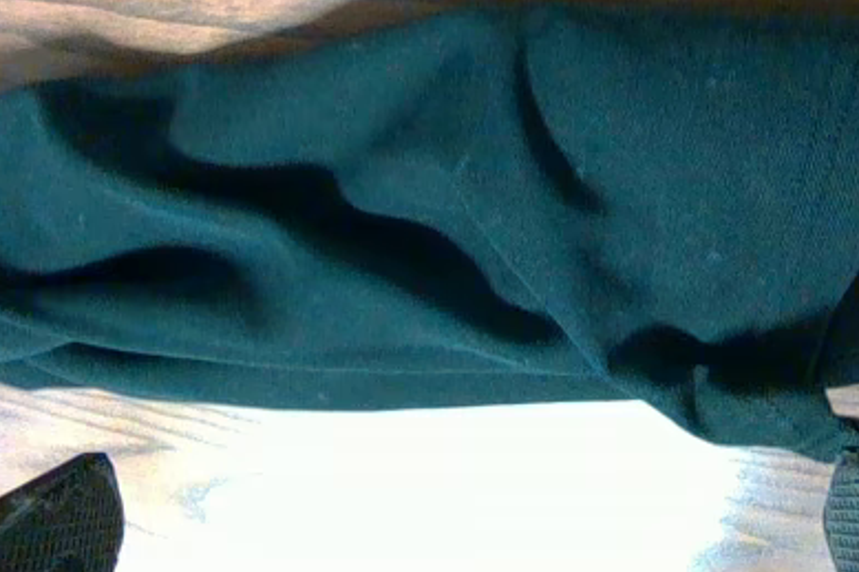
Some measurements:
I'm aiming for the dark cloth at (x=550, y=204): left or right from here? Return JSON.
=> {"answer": "right"}
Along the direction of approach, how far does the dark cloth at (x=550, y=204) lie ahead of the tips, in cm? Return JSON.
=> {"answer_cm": 10.9}
